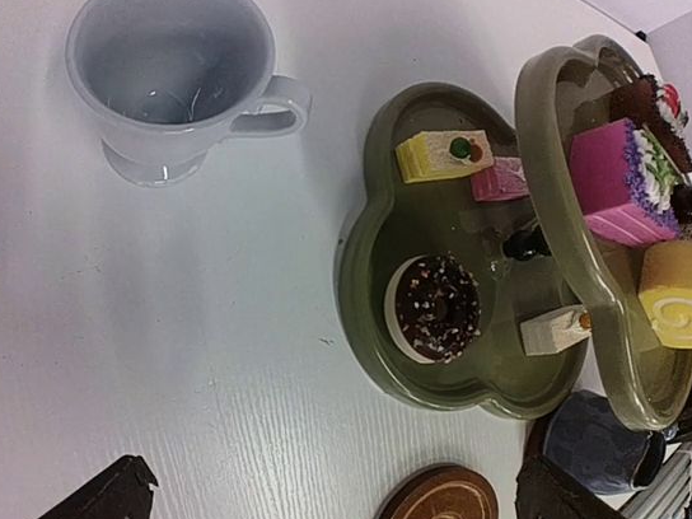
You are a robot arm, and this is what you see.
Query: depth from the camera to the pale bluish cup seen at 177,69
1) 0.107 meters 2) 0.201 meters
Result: 2)
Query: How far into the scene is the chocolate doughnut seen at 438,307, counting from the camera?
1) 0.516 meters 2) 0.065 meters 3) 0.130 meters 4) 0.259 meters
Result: 4)
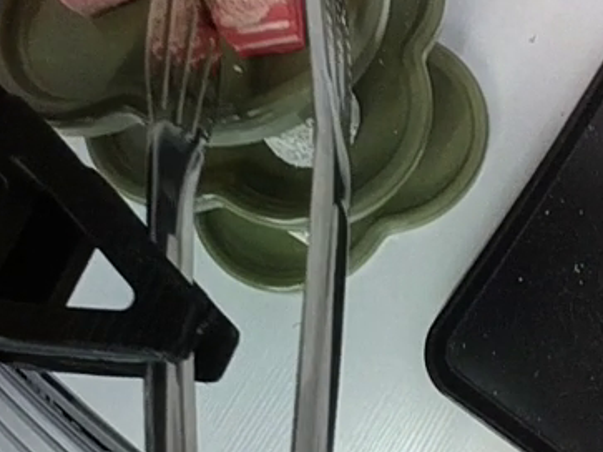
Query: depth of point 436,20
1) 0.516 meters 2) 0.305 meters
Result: 2)
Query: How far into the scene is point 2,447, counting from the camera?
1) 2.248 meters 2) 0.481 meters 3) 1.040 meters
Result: 2)
